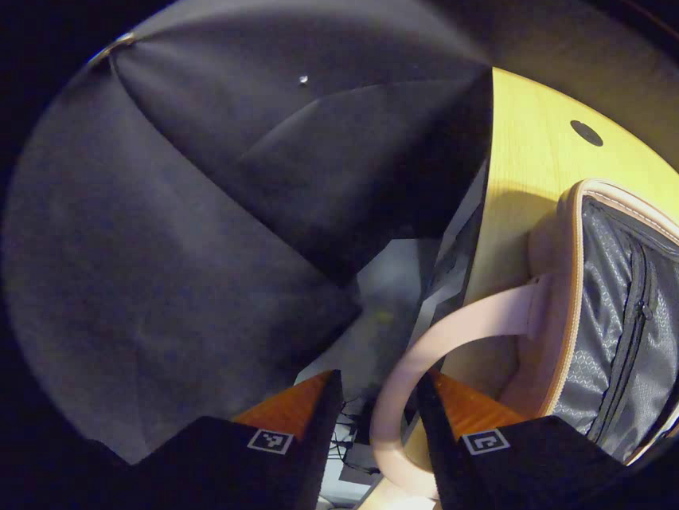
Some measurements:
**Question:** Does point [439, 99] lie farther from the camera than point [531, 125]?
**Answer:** Yes.

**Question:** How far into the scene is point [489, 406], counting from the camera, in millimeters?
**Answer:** 76 mm.

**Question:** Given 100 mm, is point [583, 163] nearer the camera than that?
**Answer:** No.

